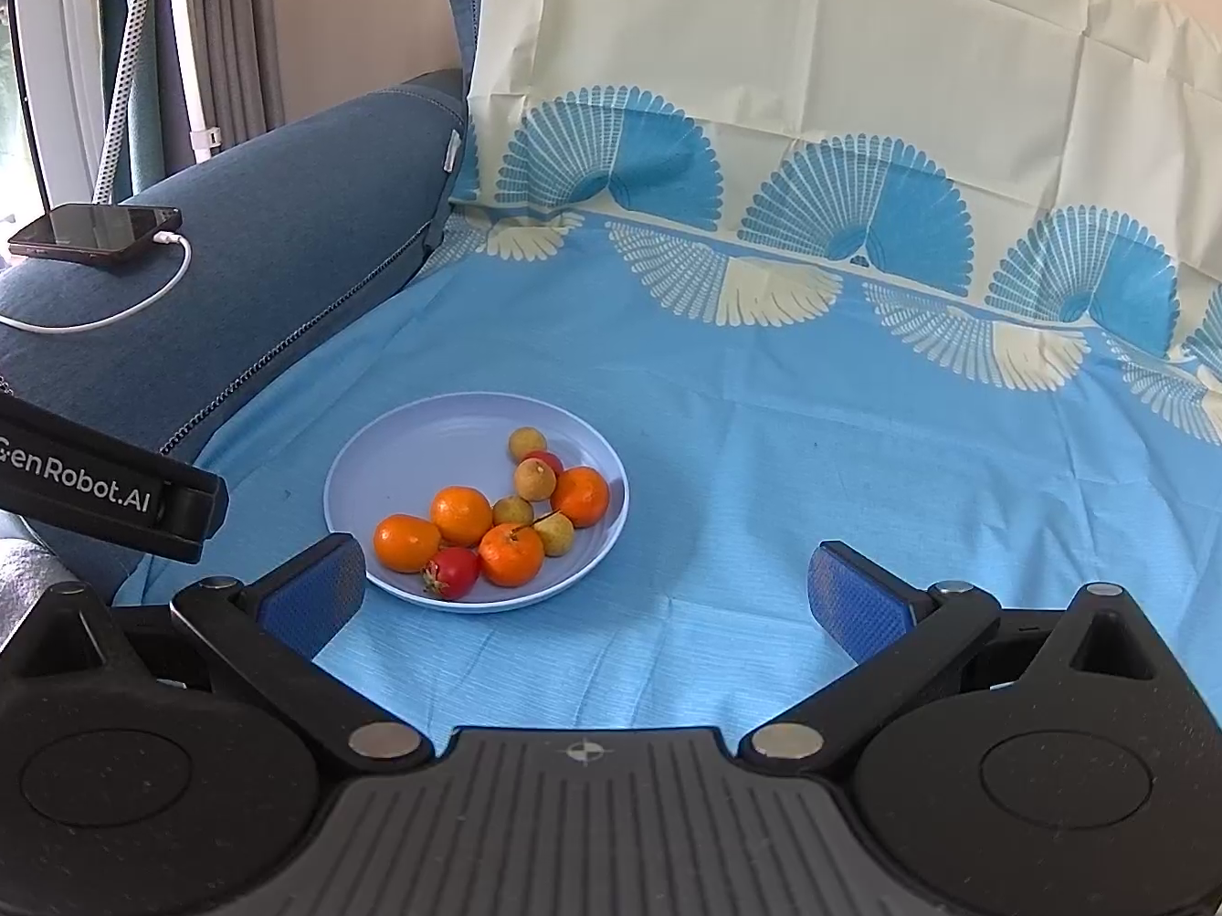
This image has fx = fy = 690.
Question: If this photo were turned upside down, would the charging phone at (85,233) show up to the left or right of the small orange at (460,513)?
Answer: right

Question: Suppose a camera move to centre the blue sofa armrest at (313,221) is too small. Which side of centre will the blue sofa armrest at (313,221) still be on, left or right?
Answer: left

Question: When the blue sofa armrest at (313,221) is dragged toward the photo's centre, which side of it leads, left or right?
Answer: right

